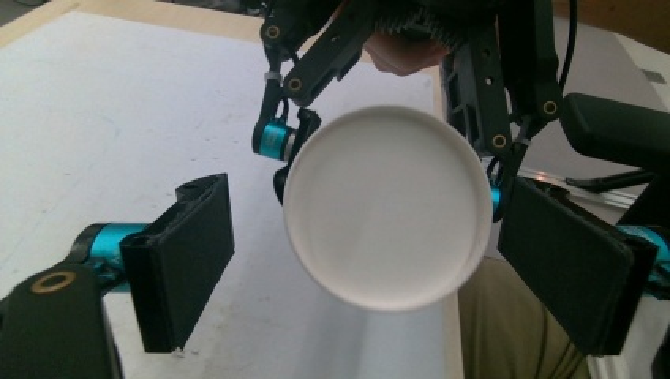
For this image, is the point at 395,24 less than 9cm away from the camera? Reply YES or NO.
NO.
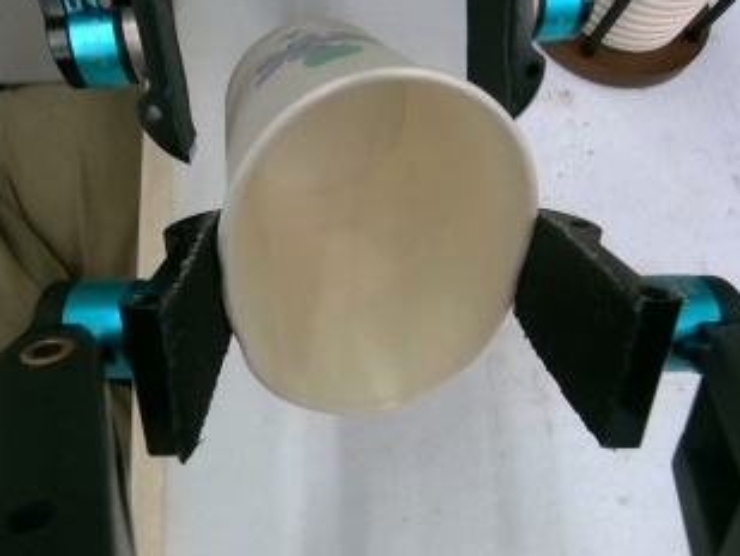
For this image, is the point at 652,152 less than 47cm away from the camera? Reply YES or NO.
YES.
